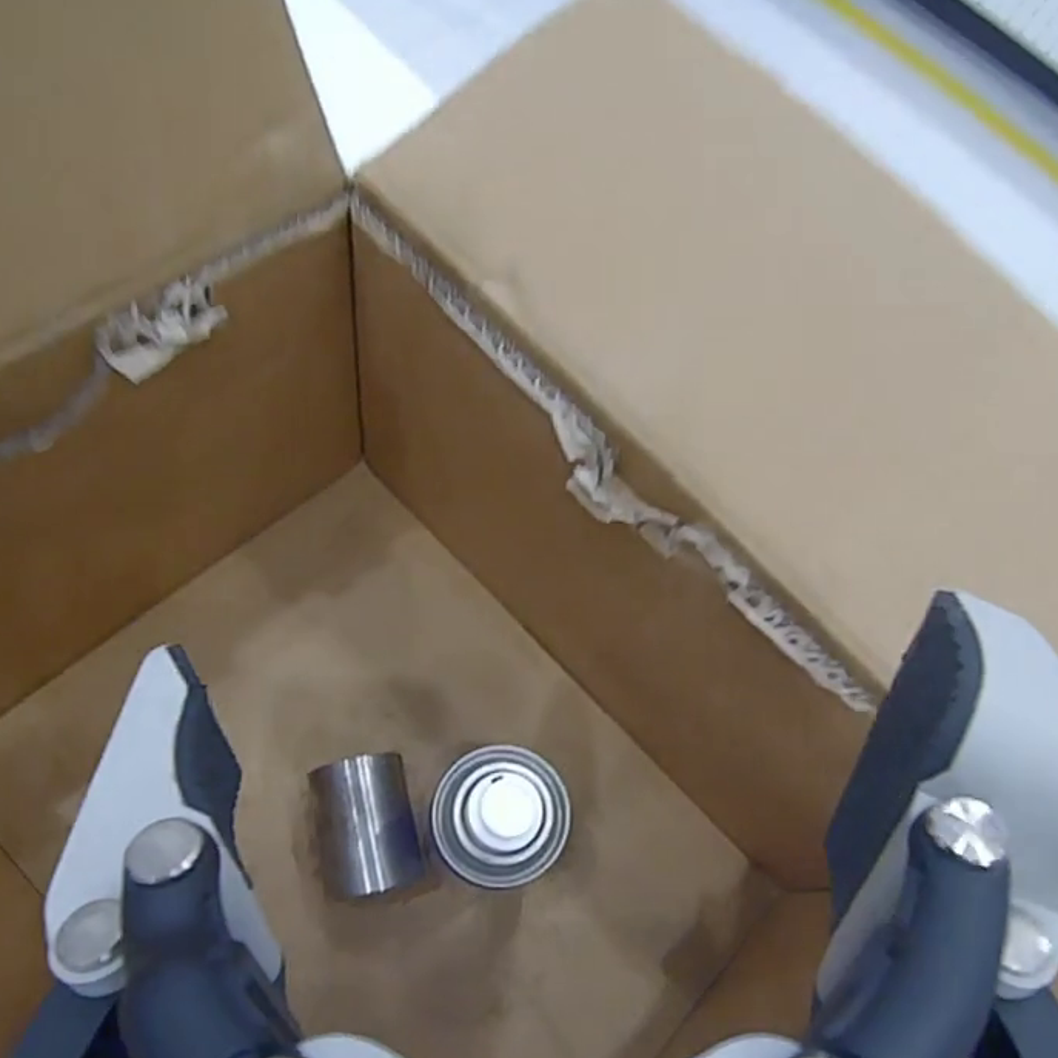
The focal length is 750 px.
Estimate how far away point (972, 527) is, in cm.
22.4
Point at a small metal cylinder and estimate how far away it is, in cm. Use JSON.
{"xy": [367, 827], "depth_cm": 28.3}
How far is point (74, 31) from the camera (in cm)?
16.6
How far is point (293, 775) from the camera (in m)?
0.32
